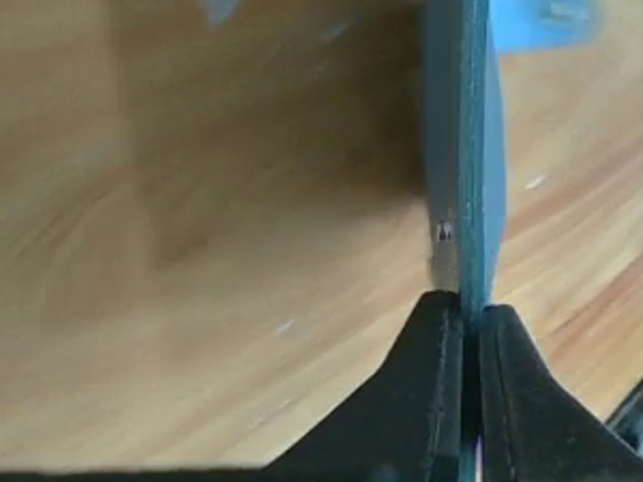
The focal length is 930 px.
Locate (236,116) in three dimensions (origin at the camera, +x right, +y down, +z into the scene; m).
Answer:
(-0.019, -0.029, 0.221)

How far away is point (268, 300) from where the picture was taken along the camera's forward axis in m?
0.241

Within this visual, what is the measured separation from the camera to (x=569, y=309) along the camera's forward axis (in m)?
0.383

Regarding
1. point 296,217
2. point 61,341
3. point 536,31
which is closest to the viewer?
point 61,341

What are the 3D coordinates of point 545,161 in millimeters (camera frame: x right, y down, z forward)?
(86, -30, 345)

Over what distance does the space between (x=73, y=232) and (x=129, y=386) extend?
0.126 feet

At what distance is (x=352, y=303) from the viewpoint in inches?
10.52

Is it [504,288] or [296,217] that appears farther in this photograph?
[504,288]

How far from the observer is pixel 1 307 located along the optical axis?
18.6 centimetres

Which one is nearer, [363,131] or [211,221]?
[211,221]

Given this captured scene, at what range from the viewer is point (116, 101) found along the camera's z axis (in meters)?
0.196

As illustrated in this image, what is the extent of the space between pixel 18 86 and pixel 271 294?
0.280 ft

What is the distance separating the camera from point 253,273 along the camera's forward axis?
0.234 meters

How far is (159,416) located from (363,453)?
0.474 ft

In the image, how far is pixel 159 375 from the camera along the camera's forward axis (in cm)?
21.8

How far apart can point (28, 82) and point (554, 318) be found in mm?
249

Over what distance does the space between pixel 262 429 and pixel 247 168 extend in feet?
0.227

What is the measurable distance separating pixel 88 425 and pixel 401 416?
0.128 m

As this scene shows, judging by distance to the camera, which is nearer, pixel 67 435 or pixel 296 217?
pixel 67 435

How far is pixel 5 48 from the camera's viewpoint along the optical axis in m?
0.176

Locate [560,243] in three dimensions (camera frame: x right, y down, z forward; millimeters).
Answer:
(97, 1, 365)

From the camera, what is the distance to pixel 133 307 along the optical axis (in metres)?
0.209

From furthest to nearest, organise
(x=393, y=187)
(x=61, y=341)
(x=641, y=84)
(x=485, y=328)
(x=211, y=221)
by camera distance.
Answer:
(x=641, y=84) → (x=393, y=187) → (x=211, y=221) → (x=61, y=341) → (x=485, y=328)
